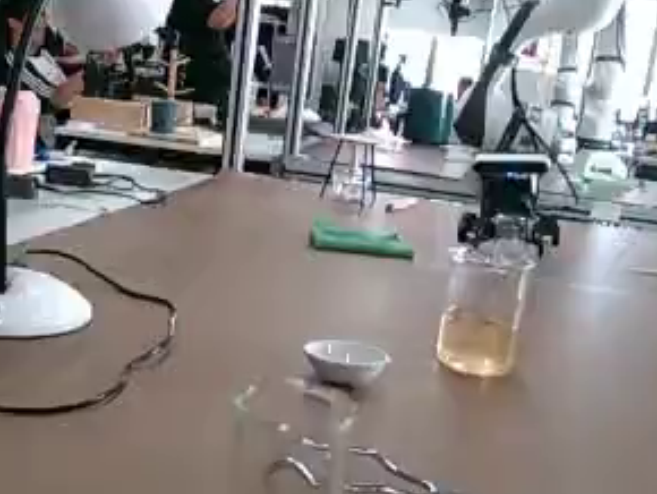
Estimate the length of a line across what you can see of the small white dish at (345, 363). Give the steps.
True size ≈ 5.7 cm
Edge pixels: (307, 356), (381, 369)
Apparent size = √((381 − 307)² + (369 − 356)²) = 75 px
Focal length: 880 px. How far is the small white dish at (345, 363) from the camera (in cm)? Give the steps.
Distance = focal length × true size ÷ apparent size = 880 × 5.7 ÷ 75 = 66.9 cm
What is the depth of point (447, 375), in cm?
74.8
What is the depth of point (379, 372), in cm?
72.4
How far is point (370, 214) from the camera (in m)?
1.634
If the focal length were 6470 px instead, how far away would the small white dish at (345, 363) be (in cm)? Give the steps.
Distance = focal length × true size ÷ apparent size = 6470 × 5.7 ÷ 75 = 491.7 cm
